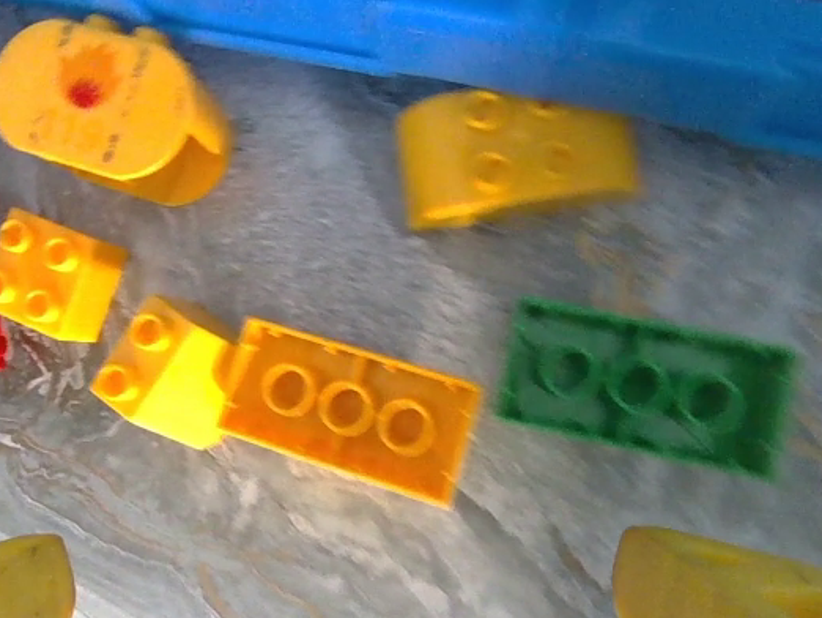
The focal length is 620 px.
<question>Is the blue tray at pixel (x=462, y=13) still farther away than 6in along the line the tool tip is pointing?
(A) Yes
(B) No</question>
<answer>(B)</answer>
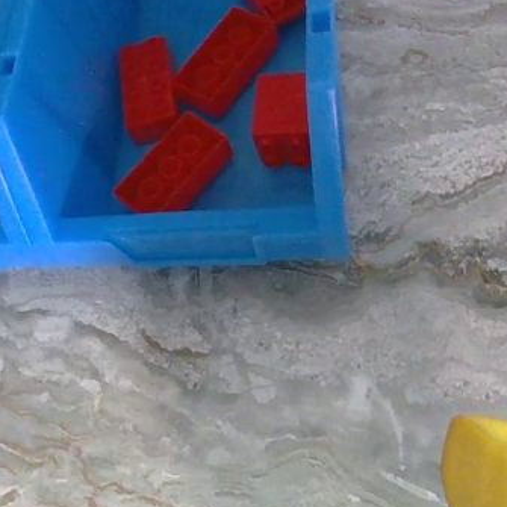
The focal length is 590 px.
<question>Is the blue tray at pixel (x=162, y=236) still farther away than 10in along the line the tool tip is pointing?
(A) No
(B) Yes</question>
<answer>(A)</answer>
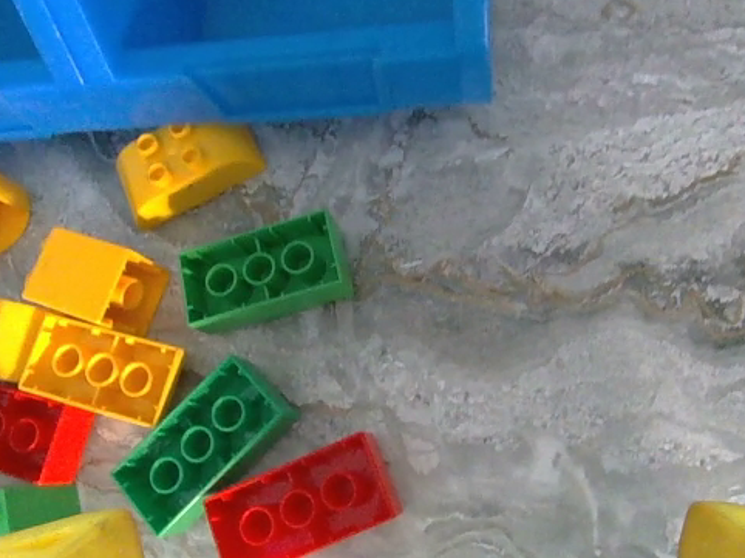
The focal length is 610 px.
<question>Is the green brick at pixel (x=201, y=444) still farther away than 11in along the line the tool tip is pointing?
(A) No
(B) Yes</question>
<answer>(A)</answer>
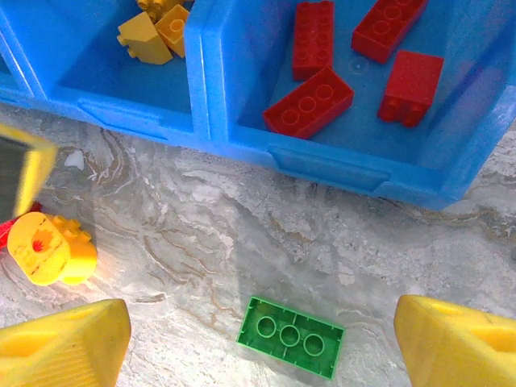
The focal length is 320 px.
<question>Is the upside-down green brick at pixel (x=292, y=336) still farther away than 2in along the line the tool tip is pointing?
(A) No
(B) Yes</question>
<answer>(B)</answer>
